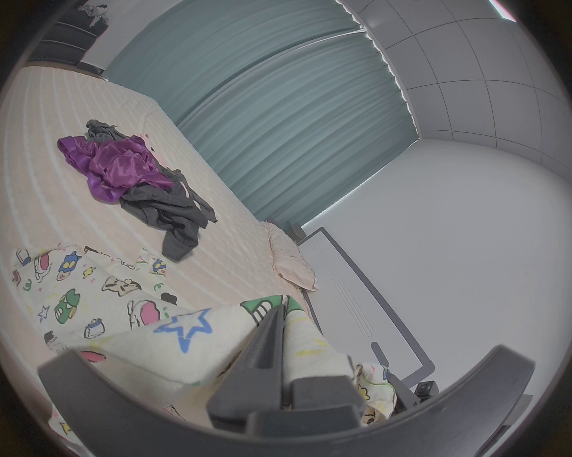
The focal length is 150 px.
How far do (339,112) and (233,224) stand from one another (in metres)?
1.61

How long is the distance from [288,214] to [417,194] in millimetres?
1372

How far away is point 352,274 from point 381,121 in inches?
72.98

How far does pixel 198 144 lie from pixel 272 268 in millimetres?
1388

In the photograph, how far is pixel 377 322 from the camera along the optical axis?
0.68 m

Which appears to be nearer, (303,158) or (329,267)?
(329,267)

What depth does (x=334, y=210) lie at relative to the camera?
1748 millimetres

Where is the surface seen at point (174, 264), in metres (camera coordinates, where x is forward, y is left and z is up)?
(0.352, 0.297, -0.097)

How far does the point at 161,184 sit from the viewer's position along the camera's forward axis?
37.8cm

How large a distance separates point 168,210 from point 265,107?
1.45 metres

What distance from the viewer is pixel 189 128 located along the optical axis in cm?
120.1

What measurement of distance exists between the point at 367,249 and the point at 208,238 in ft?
3.52

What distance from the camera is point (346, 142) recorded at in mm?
1547

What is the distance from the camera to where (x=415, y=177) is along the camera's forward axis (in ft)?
4.12

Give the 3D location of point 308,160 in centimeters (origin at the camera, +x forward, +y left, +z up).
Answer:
(158.0, -24.5, 73.7)

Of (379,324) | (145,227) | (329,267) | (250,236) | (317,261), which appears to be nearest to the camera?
(145,227)

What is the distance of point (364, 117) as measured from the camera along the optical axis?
4.720 feet

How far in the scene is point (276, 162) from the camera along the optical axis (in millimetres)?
1535

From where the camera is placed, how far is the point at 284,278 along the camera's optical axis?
100.2 cm

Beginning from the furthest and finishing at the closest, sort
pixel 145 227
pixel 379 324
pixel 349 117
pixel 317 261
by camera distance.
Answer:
pixel 349 117
pixel 317 261
pixel 379 324
pixel 145 227

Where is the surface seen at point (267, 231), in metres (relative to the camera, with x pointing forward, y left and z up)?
(1.350, 0.156, -0.024)

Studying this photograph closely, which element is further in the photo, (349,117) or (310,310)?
(349,117)

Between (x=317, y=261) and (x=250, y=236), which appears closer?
(x=250, y=236)
